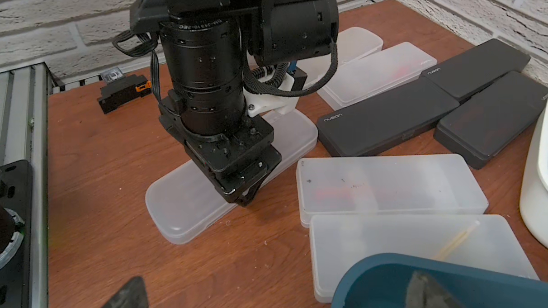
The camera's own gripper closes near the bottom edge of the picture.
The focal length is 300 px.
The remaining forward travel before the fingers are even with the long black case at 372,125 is 28.6cm.
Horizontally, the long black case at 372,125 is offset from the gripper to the right.
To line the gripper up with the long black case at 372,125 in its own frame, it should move 11.5cm to the right and 9.3cm down.
